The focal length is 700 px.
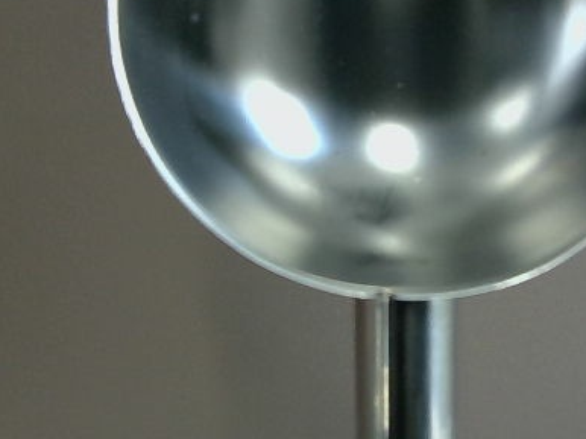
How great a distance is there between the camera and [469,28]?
0.450 ft

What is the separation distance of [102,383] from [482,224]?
0.207 metres

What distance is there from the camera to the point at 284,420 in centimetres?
29.7

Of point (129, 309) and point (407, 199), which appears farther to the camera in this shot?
point (129, 309)

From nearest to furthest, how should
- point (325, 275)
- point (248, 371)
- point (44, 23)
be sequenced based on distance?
point (325, 275) → point (44, 23) → point (248, 371)

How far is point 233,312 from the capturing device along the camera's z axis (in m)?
0.288

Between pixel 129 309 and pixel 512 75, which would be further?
pixel 129 309

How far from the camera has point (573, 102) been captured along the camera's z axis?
13.7 centimetres

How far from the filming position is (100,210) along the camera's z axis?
0.921 ft

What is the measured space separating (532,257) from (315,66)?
56 millimetres

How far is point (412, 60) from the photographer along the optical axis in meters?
0.138

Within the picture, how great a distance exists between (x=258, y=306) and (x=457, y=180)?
16.5 cm

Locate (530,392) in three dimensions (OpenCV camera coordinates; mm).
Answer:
(101, 74, 296)

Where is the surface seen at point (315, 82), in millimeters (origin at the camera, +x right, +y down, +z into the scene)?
(4, -27, 138)

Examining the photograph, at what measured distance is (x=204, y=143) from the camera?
0.430 ft

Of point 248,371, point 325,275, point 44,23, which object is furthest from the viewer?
point 248,371

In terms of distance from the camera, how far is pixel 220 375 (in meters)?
0.293

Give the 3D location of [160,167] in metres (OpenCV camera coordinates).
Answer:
(-0.023, -0.009, 0.124)

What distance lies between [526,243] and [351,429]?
0.189 metres

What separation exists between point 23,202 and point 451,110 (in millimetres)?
197

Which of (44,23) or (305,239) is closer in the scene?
(305,239)

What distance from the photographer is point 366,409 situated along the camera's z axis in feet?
0.373

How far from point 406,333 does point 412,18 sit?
0.210ft
